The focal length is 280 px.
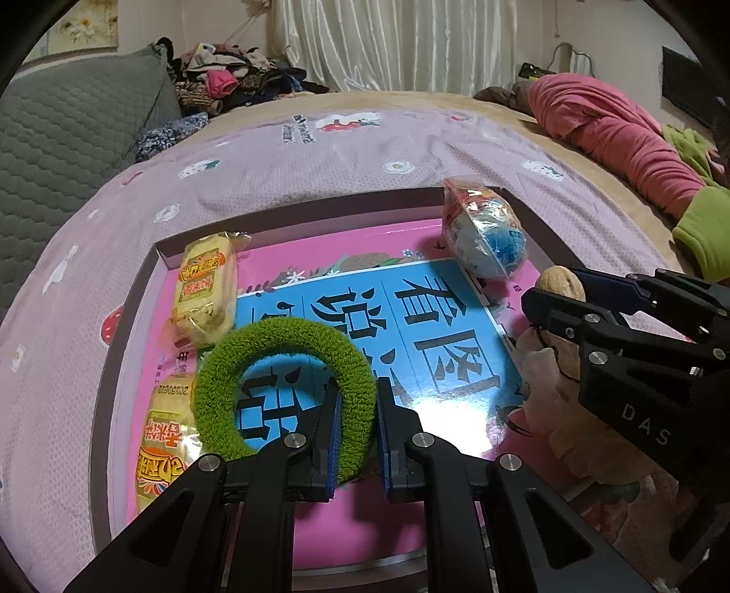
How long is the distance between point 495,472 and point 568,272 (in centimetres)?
11.7

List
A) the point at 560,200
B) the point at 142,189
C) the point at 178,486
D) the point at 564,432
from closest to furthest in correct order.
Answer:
the point at 178,486, the point at 564,432, the point at 560,200, the point at 142,189

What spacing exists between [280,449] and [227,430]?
4.1 centimetres

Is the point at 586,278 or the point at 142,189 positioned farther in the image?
the point at 142,189

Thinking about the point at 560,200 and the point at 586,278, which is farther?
the point at 560,200

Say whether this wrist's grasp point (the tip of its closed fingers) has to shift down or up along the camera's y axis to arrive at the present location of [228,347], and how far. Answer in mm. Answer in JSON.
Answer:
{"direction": "up", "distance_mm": 20}

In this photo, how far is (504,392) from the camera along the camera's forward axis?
0.421ft

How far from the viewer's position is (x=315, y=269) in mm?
189

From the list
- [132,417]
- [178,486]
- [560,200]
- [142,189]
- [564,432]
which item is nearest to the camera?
[178,486]

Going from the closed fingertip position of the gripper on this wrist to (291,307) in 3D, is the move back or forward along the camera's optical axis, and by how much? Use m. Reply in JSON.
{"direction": "forward", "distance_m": 0.039}

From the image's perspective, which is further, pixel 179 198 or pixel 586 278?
pixel 179 198

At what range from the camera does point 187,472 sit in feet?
0.191

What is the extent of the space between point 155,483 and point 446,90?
2862 mm

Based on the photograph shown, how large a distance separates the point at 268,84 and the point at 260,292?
164.0cm

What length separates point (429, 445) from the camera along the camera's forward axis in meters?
0.075

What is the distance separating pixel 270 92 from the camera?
1.153 m

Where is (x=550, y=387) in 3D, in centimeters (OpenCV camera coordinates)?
(7.9, 3.1, 9.5)

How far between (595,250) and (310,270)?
0.264 m

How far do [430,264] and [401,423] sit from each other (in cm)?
12.7

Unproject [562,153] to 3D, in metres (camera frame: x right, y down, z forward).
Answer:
(0.454, -0.358, 0.437)

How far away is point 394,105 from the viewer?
68.7cm

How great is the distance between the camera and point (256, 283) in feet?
0.606

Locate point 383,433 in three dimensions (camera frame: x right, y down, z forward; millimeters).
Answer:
(7, 39, 84)

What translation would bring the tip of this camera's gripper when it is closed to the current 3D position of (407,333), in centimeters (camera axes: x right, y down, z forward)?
(2.6, -2.3, 2.4)

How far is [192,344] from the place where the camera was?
14.1 centimetres

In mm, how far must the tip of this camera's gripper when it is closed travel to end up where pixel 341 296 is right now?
63

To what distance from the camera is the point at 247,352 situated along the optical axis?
4.38 inches
